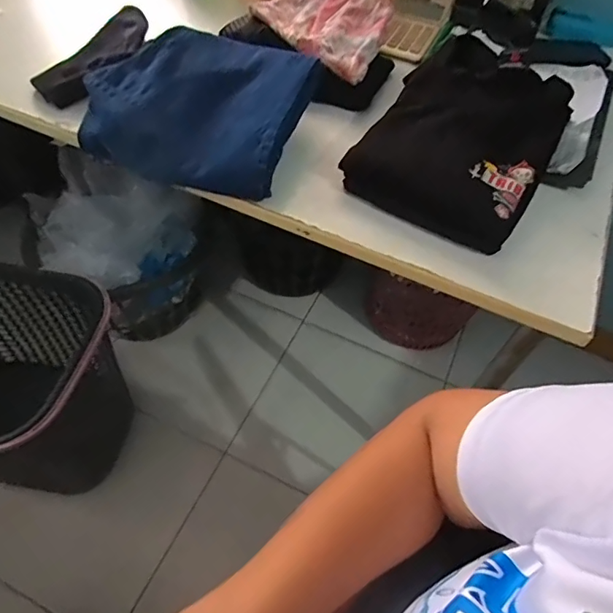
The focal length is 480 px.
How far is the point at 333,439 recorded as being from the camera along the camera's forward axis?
1.094m

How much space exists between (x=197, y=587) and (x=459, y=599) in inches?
28.81

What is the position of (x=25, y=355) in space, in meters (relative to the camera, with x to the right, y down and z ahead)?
(-0.645, 0.113, 1.103)

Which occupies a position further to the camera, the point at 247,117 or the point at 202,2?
the point at 202,2

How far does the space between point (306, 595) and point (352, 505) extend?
63 mm

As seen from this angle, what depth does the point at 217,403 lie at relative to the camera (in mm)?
1106

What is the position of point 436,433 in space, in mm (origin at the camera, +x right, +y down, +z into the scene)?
(96, 93, 352)

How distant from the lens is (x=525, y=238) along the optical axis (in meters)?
0.533

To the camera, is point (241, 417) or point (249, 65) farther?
point (241, 417)

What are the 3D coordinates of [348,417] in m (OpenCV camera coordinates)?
(0.098, 0.261, 1.125)

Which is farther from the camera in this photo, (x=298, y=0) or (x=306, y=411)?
(x=306, y=411)

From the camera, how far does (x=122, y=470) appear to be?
0.951 m

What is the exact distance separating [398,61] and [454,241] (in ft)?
1.222

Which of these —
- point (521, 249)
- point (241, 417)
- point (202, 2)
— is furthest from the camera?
point (241, 417)

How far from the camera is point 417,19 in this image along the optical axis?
796 mm

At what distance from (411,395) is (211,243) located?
24.62 inches

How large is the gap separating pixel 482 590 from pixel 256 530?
77.8 cm

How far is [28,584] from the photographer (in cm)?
87.6

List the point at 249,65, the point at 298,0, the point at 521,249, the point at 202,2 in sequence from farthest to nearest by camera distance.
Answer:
the point at 202,2
the point at 298,0
the point at 249,65
the point at 521,249

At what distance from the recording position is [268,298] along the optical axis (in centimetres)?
128.2

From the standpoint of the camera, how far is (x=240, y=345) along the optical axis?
1.203 m

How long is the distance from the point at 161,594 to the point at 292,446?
38.0 cm

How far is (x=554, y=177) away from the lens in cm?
57.8
